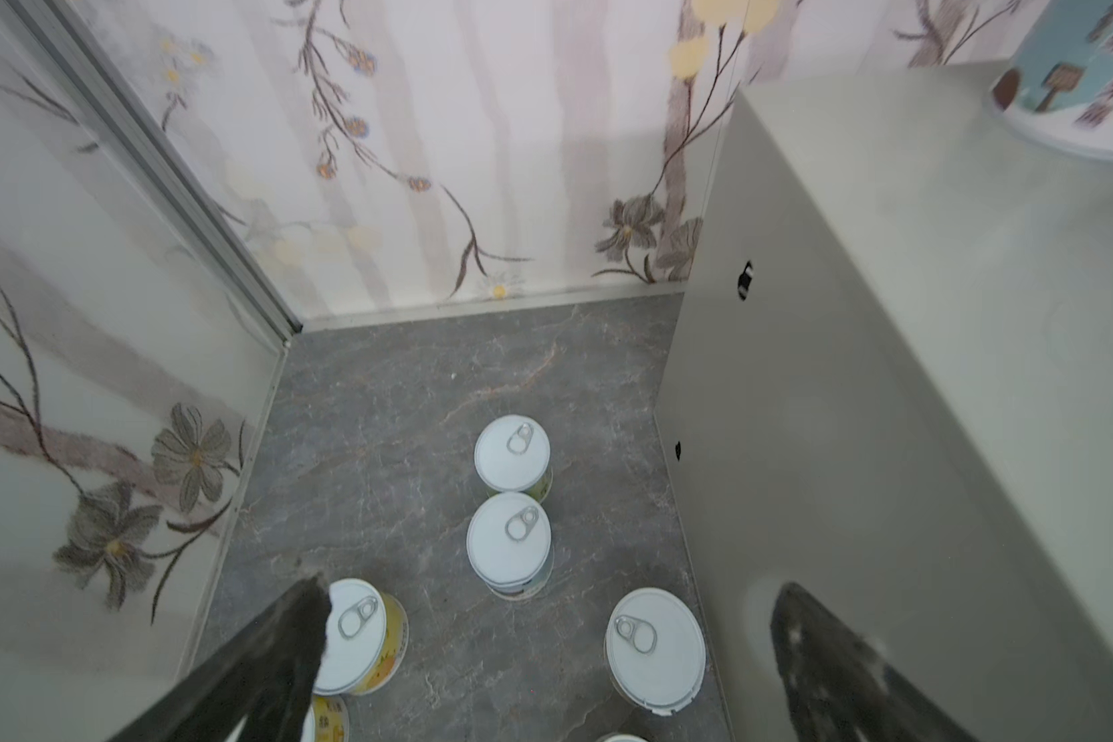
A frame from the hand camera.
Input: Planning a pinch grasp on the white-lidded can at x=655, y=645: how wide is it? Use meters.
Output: 0.075 m
